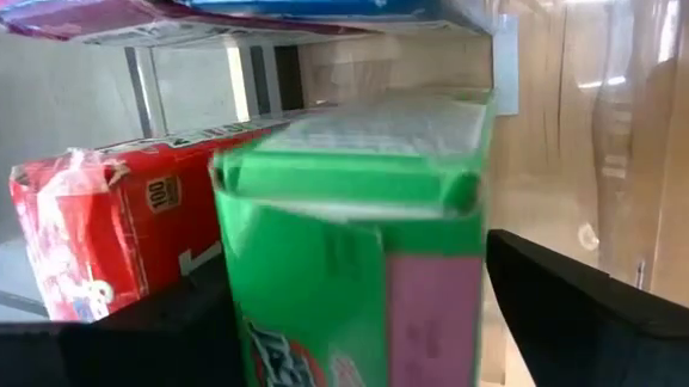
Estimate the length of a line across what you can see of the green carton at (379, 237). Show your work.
Actual size: about 3.8 cm
Endpoints: (222, 237), (485, 237)
Size in the image = 485 - 222 = 263 px
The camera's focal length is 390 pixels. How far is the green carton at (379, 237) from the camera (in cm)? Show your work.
Distance = focal length * actual size / size in the image = 390 * 3.8 / 263 = 5.6 cm
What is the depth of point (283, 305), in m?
0.06
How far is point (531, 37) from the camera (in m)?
0.14
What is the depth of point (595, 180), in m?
0.15
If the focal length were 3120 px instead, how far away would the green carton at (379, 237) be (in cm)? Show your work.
Distance = focal length * actual size / size in the image = 3120 * 3.8 / 263 = 45.1 cm
